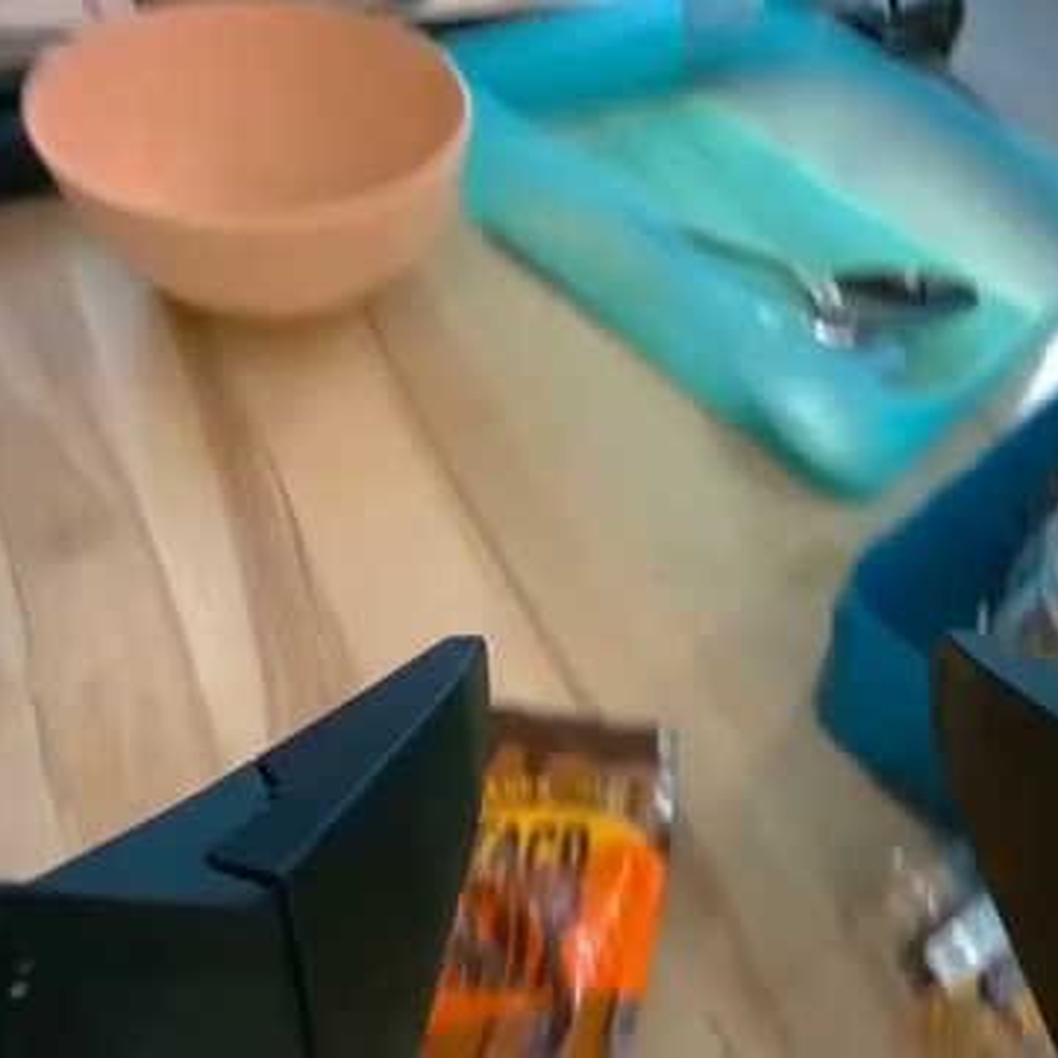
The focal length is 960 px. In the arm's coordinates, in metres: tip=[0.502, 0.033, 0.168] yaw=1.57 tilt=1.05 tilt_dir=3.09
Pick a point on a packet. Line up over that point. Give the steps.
Packet: at (545, 865)
Going straight down, the gripper lands at: (639, 1005)
Error right in the image ≈ -0.024 m
Error up in the image ≈ 0.034 m
Image right, in the arm's axes = (cos(yaw), sin(yaw)) = (cos(1.57), sin(1.57)) = (0.001, 1.000)
Image up, in the arm's axes = (-sin(yaw), cos(yaw)) = (-1.000, 0.001)
Move = error right × image right + error up × image up = -0.024 × (0.001, 1.000) + 0.034 × (-1.000, 0.001) = (-0.034, -0.024) m
New position = tip + move = (0.502, 0.033) + (-0.034, -0.024) = (0.468, 0.009) m
Distance to move = √((-0.034)² + (-0.024)²) = 0.042 m
Lined up already (within 0.02 m)? 0.042 ≥ 0.02, so no
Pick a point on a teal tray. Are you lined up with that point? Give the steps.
Teal tray: at (886, 177)
Going straight down, the gripper lands at: (639, 1005)
Error right in the image ≈ 0.123 m
Error up in the image ≈ 0.380 m
Image right, in the arm's axes = (cos(yaw), sin(yaw)) = (cos(1.57), sin(1.57)) = (0.001, 1.000)
Image up, in the arm's axes = (-sin(yaw), cos(yaw)) = (-1.000, 0.001)
Move = error right × image right + error up × image up = 0.123 × (0.001, 1.000) + 0.380 × (-1.000, 0.001) = (-0.380, 0.123) m
New position = tip + move = (0.502, 0.033) + (-0.380, 0.123) = (0.122, 0.156) m
Distance to move = √((-0.380)² + 0.123²) = 0.399 m
Lined up (within 0.02 m)? 0.399 ≥ 0.02, so no
